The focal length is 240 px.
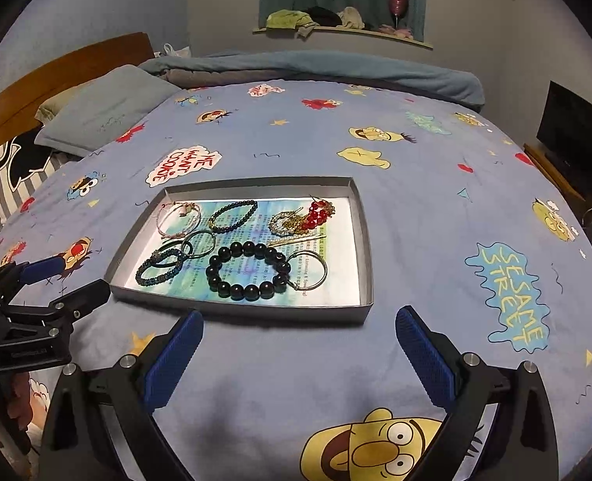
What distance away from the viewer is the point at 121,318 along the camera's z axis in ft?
0.70

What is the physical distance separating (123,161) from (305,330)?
607 millimetres

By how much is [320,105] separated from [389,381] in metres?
0.74

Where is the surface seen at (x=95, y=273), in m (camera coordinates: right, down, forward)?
(-0.290, 0.046, 0.255)

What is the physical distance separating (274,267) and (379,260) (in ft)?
0.38

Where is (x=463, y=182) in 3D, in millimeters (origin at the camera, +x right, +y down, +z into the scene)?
(313, -109, 360)

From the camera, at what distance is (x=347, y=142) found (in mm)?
468

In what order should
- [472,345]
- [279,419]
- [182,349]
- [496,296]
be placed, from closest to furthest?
1. [182,349]
2. [279,419]
3. [472,345]
4. [496,296]

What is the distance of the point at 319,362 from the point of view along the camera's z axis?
7.19 inches

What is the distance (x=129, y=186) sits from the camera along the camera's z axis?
15.87 inches

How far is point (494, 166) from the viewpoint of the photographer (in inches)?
16.28

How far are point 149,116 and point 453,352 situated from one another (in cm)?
104.1

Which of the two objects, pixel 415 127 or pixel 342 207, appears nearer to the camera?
pixel 342 207

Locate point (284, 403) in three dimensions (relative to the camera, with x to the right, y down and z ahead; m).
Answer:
(-0.009, 0.131, 0.161)

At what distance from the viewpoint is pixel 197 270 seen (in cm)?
26.1

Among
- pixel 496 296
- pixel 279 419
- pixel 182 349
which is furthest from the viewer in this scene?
pixel 496 296

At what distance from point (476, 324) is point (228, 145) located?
53.9cm

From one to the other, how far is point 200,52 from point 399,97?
2093 mm

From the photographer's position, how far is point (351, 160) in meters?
0.41

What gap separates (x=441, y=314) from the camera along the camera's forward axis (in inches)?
7.97

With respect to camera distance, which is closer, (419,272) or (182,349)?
(182,349)

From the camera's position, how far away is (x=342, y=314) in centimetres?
19.2

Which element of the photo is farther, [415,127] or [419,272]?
[415,127]
